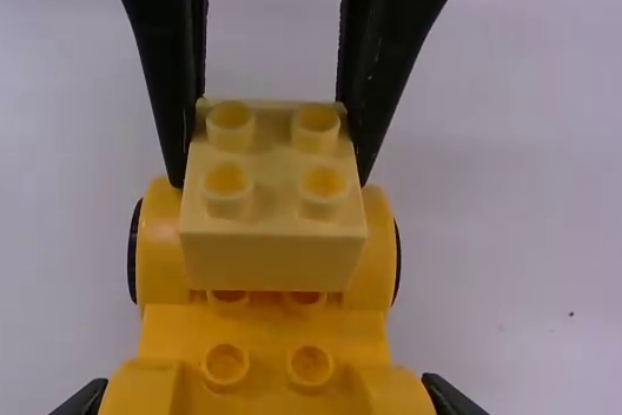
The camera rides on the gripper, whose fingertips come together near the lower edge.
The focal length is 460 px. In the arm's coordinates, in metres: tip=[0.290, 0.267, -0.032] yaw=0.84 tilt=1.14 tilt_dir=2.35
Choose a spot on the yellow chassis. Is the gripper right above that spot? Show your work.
Yellow chassis: pixel (263, 336)
Spot straight below the gripper: (267, 403)
Gap right in the picture ≈ -0.002 m
Gap up in the picture ≈ 0.011 m
Picture right, in the arm's axes = (cos(yaw), sin(yaw)) = (cos(0.84), sin(0.84)) = (0.667, 0.745)
Picture up, in the arm's axes = (-sin(yaw), cos(yaw)) = (-0.745, 0.667)
Move = gap right × picture right + gap up × picture up = -0.002 × (0.667, 0.745) + 0.011 × (-0.745, 0.667) = (-0.010, 0.006) m
New position = tip + move = (0.290, 0.267) + (-0.010, 0.006) = (0.280, 0.273) m
Length of the move = √((-0.010)² + 0.006²) = 0.012 m
Lined up (within 0.02 m)? 0.012 < 0.02, so yes
